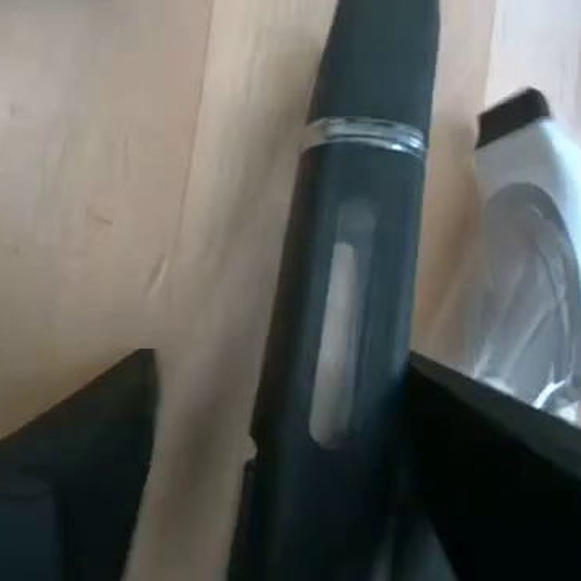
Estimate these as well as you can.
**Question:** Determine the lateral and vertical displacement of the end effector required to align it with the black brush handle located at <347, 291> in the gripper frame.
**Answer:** 12 mm right, 23 mm up.

